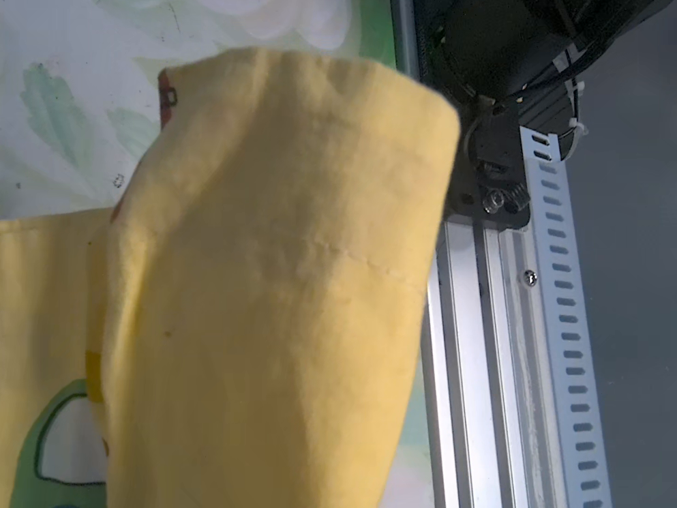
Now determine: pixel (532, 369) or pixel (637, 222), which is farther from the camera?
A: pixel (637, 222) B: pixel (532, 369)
A
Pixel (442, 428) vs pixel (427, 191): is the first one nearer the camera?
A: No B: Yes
A
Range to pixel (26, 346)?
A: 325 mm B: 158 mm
B
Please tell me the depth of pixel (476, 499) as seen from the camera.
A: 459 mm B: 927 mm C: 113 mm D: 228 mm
D
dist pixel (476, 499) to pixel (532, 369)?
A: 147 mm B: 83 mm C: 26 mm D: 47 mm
B
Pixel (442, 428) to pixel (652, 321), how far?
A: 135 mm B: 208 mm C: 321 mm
B
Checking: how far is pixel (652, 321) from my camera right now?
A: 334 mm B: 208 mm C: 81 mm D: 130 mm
A
